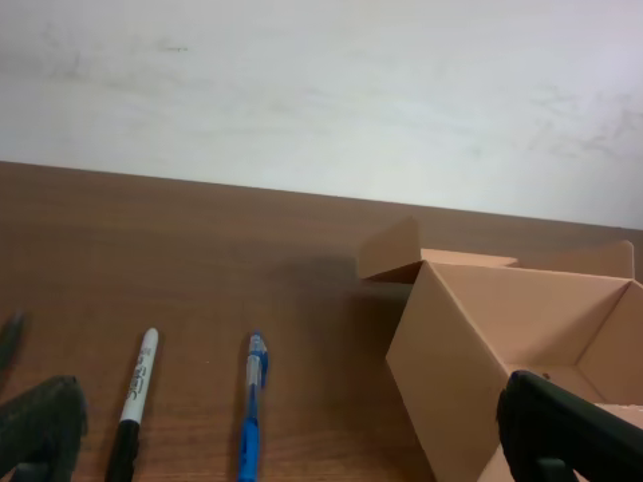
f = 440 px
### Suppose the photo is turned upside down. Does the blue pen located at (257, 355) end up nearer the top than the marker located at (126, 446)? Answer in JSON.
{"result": "no"}

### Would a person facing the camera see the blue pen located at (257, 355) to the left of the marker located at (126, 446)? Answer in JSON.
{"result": "yes"}

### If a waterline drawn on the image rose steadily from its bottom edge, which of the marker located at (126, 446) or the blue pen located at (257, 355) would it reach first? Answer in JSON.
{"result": "the marker"}

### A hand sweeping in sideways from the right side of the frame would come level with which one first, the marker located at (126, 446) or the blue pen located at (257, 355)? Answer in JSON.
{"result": "the blue pen"}

